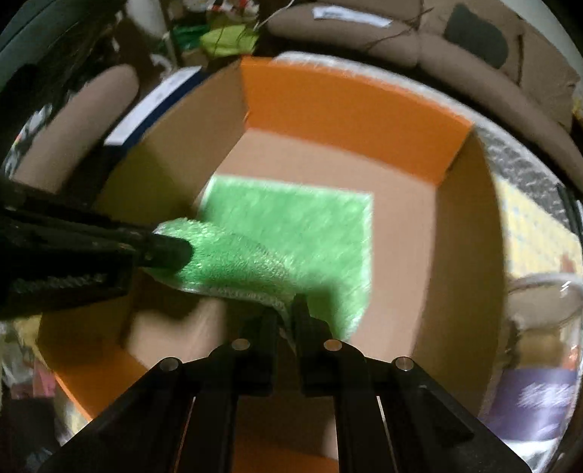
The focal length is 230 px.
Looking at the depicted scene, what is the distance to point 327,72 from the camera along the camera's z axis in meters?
0.17

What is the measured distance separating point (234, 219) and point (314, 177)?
0.09 meters

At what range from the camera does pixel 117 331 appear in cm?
14.8

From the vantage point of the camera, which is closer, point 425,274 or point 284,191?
point 425,274

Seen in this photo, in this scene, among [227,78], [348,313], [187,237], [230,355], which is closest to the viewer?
[230,355]

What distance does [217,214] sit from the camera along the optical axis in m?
0.20

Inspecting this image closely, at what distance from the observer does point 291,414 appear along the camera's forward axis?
131 millimetres

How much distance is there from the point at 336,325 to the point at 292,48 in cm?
98.0

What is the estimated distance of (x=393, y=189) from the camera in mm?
211

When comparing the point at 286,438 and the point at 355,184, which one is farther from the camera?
the point at 355,184

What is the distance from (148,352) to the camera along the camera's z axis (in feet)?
0.48

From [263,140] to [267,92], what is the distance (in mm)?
56

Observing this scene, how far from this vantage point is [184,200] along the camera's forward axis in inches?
7.97

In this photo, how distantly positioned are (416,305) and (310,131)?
19.9 cm

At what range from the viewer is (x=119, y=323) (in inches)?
5.93

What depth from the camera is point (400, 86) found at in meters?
0.32

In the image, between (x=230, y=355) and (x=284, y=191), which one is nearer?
(x=230, y=355)

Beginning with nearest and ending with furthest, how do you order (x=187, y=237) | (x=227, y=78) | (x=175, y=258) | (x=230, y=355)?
(x=230, y=355)
(x=175, y=258)
(x=187, y=237)
(x=227, y=78)

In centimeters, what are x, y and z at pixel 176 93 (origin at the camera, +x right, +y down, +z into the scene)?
(-34.7, -44.0, 55.3)

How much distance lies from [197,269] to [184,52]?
1420 mm

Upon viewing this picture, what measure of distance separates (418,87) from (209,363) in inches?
19.17

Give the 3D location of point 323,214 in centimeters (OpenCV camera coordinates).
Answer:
(2.8, -1.9, 20.0)

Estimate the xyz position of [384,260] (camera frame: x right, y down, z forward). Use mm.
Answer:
(76, 19, 180)
